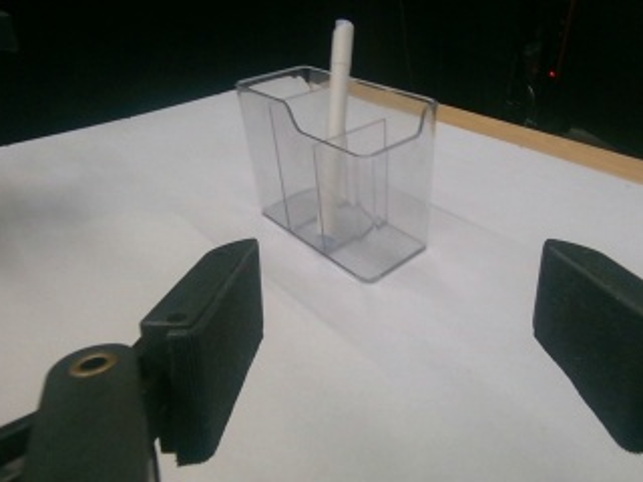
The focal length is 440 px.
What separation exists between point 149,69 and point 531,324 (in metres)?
1.02

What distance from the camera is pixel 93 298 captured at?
0.919 feet

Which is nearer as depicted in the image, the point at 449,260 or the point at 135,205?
the point at 449,260

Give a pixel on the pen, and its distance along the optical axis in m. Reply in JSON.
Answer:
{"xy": [336, 121], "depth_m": 0.299}

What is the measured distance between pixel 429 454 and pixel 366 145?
18.3cm

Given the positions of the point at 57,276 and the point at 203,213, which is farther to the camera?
the point at 203,213

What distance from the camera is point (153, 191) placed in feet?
1.30

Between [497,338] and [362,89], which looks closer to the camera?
[497,338]

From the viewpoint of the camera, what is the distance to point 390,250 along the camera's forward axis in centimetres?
27.5

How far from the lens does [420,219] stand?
0.28 meters

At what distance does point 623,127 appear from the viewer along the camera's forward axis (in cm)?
167.1

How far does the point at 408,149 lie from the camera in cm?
24.1

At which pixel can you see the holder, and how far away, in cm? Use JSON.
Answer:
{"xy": [344, 169], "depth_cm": 23.5}

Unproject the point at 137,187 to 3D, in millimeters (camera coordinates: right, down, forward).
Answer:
(-163, -48, 403)

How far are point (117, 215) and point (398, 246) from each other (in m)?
0.23

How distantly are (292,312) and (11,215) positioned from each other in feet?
0.89

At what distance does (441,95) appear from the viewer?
174.7 cm

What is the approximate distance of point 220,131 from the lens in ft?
1.68

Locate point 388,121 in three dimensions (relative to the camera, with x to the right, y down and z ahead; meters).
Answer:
(0.043, -0.077, 0.277)
